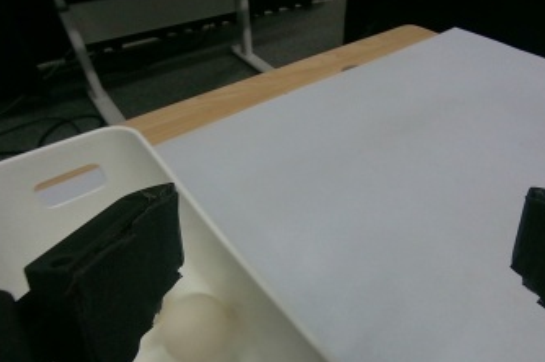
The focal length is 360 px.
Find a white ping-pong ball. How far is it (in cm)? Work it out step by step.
Pixel: (193, 318)
Opposite edges: (162, 341), (229, 316)
Apparent size = √((229 − 162)² + (341 − 316)²) = 72 px
Physical size ≈ 4.3 cm
Depth = focal length × physical size ÷ apparent size = 360 × 4.3 ÷ 72 = 21.5 cm
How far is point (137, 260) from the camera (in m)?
0.071
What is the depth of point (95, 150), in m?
0.236
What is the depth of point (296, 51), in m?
2.046
